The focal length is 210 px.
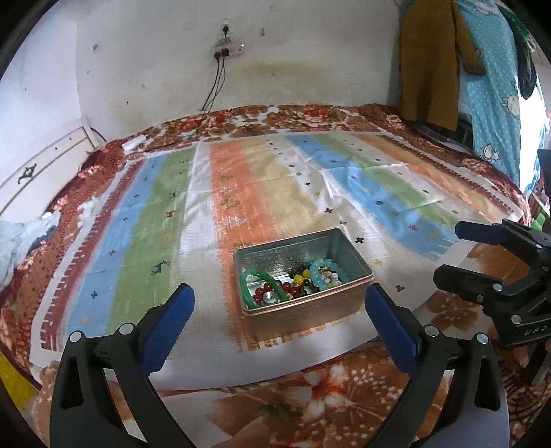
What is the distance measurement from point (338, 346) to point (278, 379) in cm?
7.9

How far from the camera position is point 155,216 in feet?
1.375

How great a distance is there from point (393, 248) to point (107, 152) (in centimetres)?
128.3

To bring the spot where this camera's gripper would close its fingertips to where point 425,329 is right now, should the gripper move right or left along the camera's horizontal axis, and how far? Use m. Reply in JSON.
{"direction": "right", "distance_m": 0.058}

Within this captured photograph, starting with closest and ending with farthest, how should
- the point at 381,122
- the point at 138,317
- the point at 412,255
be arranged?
the point at 138,317 → the point at 412,255 → the point at 381,122

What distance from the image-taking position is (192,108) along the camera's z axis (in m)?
0.991

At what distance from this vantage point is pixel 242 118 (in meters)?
1.017

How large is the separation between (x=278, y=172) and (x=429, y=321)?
19.66 inches

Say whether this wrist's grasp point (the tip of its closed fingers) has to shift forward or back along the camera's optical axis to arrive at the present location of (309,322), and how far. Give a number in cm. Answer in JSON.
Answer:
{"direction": "forward", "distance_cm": 8.9}

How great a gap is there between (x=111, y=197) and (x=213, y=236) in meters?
0.442

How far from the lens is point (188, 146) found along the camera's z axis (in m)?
0.807

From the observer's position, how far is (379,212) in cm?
42.3

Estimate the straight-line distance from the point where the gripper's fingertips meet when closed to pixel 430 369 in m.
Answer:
0.101

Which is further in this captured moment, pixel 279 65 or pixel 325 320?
pixel 279 65

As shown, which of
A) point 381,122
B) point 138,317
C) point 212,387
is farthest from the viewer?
point 381,122

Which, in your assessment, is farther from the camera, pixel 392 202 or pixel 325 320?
pixel 392 202

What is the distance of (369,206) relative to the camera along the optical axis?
1.448ft

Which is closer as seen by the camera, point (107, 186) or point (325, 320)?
point (325, 320)

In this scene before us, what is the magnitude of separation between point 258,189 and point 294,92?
3.026ft

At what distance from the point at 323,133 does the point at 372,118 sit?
454 millimetres

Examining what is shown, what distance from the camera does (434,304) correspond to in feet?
0.698

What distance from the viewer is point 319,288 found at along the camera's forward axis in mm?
256

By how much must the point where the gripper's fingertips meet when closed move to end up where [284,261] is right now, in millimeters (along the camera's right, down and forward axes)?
(8, 11, 152)

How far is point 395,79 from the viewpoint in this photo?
3.558 feet

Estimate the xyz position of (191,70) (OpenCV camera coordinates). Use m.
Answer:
(-0.477, -0.857, 0.844)

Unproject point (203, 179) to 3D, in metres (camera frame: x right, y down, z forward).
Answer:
(-0.214, -0.136, 0.559)

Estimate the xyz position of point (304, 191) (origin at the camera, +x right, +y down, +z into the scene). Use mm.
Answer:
(60, -85, 489)
